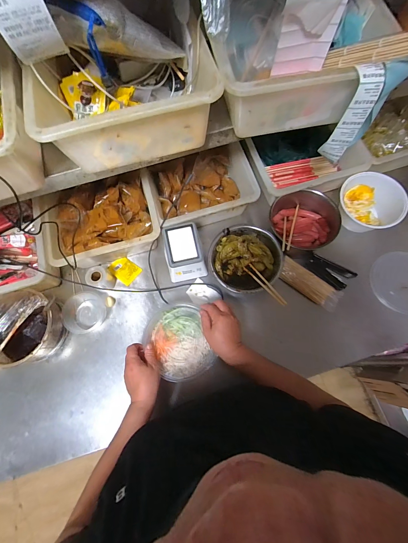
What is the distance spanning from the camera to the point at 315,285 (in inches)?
25.58

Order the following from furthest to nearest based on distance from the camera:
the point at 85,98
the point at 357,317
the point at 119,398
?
the point at 357,317 > the point at 119,398 > the point at 85,98

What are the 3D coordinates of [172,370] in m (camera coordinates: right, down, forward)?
(-0.068, 0.216, 0.553)

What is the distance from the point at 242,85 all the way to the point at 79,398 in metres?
0.717

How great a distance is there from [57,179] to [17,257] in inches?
15.05

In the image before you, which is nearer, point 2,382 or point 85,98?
point 85,98

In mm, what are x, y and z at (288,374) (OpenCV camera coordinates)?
(162, 197, 486)

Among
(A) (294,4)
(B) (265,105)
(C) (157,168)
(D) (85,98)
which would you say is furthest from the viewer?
(C) (157,168)

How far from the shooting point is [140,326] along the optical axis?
65.3cm

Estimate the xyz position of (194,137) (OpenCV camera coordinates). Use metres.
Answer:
(-0.017, -0.228, 0.432)

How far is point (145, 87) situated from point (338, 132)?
14.40 inches

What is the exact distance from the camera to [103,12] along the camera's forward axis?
295 millimetres

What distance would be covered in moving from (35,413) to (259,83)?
809 millimetres

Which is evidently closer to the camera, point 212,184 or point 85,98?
point 85,98

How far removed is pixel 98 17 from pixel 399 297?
0.956 metres

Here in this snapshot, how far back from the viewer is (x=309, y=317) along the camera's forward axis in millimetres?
655

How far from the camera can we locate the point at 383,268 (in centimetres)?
85.7

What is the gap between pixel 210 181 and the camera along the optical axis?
72.8 centimetres

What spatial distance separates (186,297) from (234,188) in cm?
34.4

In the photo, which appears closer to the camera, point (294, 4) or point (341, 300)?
point (294, 4)

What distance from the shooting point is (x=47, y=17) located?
0.266 m

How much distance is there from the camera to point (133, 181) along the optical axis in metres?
0.662

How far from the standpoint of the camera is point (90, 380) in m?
0.625
